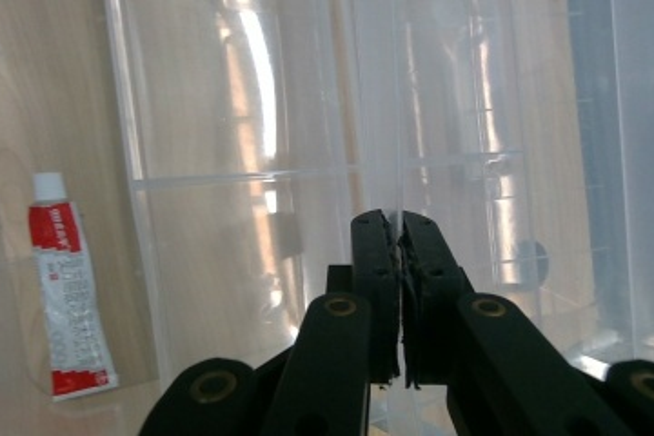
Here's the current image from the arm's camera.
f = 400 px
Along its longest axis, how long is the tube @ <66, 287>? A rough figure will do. 13 cm
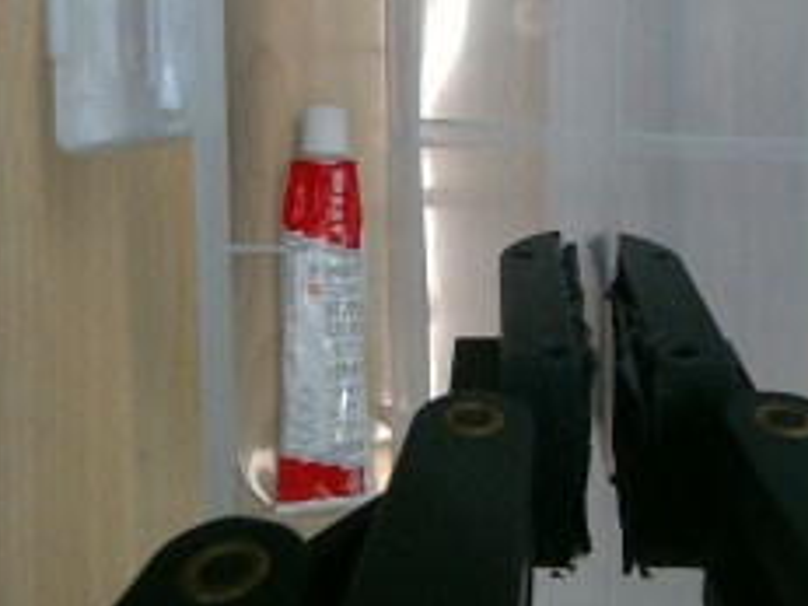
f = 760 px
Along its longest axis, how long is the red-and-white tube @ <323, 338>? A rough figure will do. 12 cm
